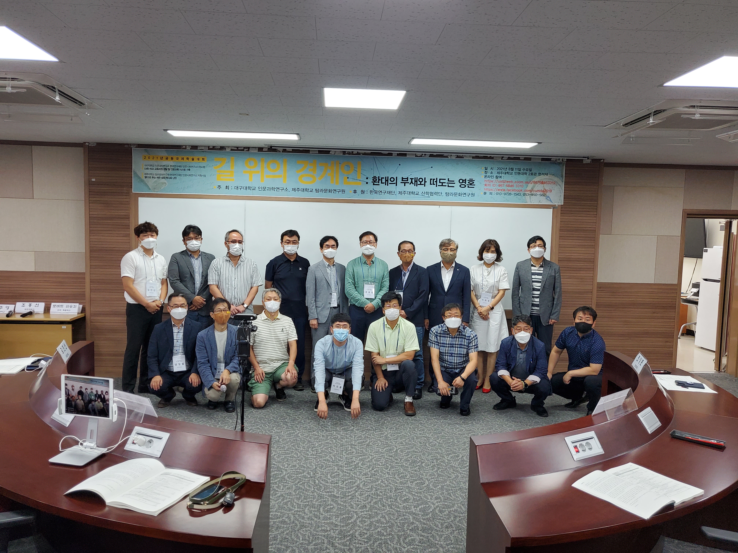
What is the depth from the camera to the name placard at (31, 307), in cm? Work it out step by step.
Edges: (15, 307), (44, 307)
Real span parallel to the image plane ≈ 33.0 cm
Apparent span = 44 − 15 = 29 px
Focal length ≈ 550 px
Distance from the camera = focal length × real span ÷ apparent span = 550 × 33.0 ÷ 29 = 625.9 cm
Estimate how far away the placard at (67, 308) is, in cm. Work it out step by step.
Edges: (50, 308), (81, 309)
Real span parallel to the image plane ≈ 35.1 cm
Apparent span = √((81 − 50)² + (309 − 308)²) = 31 px
Distance from the camera = focal length × real span ÷ apparent span = 550 × 35.1 ÷ 31 = 622.7 cm
